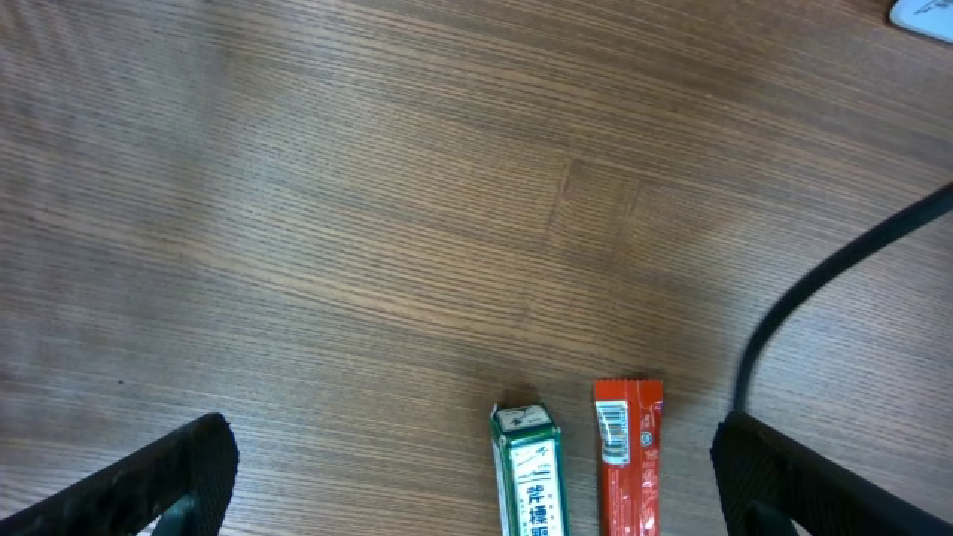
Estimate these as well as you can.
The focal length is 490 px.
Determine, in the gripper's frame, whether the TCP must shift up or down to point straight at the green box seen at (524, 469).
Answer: down
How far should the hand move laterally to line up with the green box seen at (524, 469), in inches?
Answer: right by 0.9
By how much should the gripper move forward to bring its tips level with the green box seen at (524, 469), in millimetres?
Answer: 89
